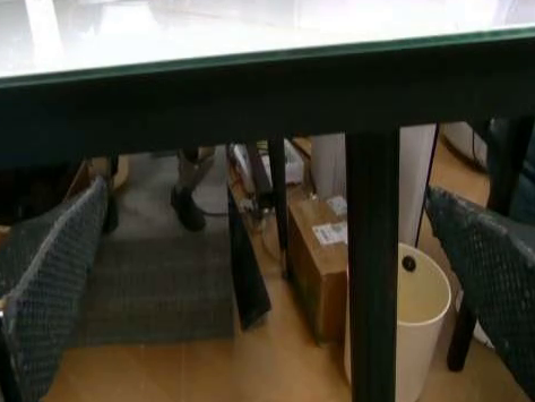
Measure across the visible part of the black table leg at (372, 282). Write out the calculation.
Physical span ~ 4.4 cm
Opposite edges: (350, 282), (396, 282)
Apparent span = 396 - 350 = 46 px
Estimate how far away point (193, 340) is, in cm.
112.6
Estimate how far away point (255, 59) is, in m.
0.214
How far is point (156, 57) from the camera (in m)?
0.220
